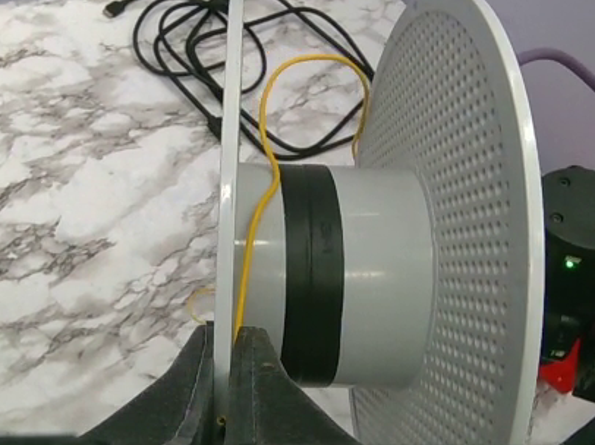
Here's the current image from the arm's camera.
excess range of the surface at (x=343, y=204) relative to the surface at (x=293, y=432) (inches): 4
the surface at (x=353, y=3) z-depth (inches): 34
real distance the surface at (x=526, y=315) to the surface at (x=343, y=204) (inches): 3
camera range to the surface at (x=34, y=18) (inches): 26
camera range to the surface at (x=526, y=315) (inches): 5
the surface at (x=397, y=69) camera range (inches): 8
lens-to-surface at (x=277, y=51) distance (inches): 30
